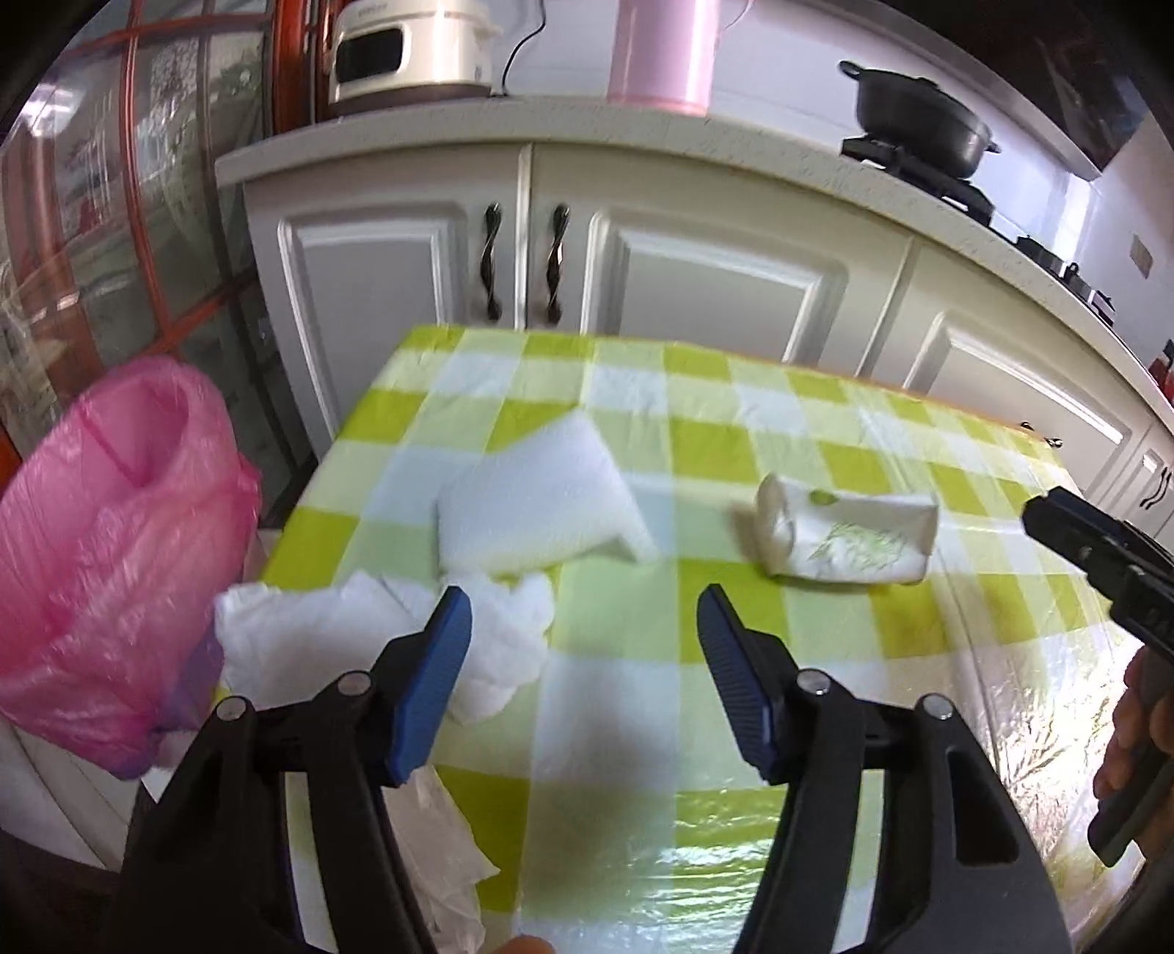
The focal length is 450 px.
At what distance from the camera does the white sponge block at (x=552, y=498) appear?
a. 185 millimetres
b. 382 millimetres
a
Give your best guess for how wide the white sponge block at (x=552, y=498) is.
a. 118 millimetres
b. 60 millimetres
b
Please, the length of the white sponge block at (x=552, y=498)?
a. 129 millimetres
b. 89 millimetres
b
